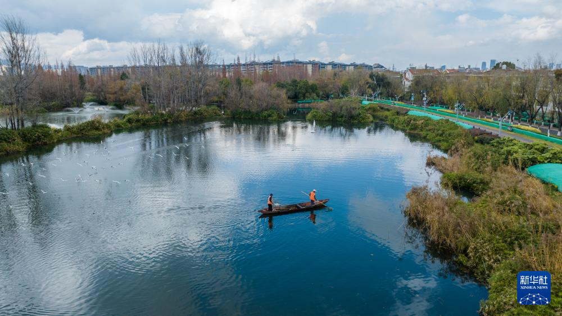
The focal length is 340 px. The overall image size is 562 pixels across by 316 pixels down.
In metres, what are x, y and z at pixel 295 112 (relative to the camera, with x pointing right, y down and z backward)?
(2.95, -9.30, -70.25)

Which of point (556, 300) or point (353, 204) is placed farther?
point (353, 204)

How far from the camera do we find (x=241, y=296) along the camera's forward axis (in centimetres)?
1227

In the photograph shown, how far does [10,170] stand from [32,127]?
11.1 m

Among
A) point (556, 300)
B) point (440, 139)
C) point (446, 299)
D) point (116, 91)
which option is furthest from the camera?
point (116, 91)

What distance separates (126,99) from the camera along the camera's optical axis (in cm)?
7519

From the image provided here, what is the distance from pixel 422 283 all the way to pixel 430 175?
1383 cm

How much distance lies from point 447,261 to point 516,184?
22.1ft

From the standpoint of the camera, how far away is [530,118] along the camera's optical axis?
39875 millimetres

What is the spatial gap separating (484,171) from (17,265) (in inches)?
1043

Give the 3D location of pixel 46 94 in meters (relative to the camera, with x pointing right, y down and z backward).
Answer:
(-47.30, -12.78, -69.06)

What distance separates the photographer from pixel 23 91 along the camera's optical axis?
1371 inches

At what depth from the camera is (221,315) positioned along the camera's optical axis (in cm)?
1125

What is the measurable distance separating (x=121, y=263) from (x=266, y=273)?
234 inches

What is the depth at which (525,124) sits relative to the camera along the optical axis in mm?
41406

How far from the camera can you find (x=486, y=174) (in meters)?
22.4

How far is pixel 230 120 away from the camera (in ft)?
192

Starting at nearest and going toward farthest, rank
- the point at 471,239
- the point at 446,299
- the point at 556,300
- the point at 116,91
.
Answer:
1. the point at 556,300
2. the point at 446,299
3. the point at 471,239
4. the point at 116,91

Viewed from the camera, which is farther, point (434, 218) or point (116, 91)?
point (116, 91)

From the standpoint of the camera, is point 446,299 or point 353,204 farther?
point 353,204

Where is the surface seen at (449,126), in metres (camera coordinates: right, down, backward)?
(19.19, -3.56, -38.97)

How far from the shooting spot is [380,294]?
12430 mm

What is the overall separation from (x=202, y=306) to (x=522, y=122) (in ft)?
157
